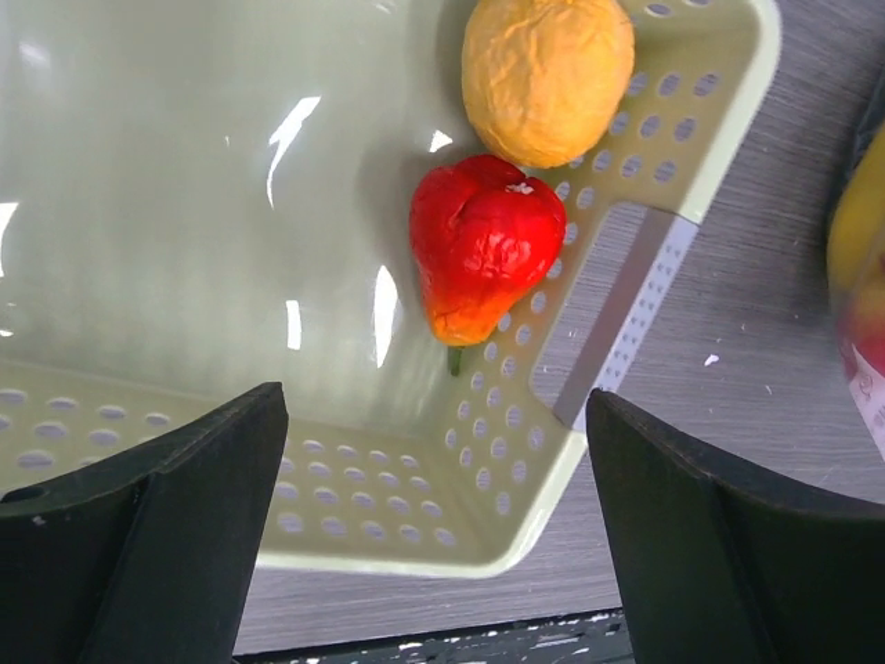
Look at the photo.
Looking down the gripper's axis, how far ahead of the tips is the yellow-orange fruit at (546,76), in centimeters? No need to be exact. Depth-wise, along the approach, the yellow-orange fruit at (546,76) lies in front of the fingers by 8 centimeters.
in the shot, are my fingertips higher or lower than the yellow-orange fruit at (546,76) The fingertips are lower in the shot.
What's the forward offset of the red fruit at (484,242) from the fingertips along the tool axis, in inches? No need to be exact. The remaining forward travel before the fingers are even with the red fruit at (484,242) is 2 inches.
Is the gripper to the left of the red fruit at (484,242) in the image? yes
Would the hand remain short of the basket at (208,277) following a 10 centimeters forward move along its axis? no
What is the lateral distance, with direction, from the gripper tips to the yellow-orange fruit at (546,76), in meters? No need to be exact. Seen from the wrist camera, the yellow-orange fruit at (546,76) is offset from the fingertips by 0.03 meters to the right.
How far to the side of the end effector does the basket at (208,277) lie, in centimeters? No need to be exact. I need to move sideways to line up with the basket at (208,277), and the move is 9 centimeters to the left.
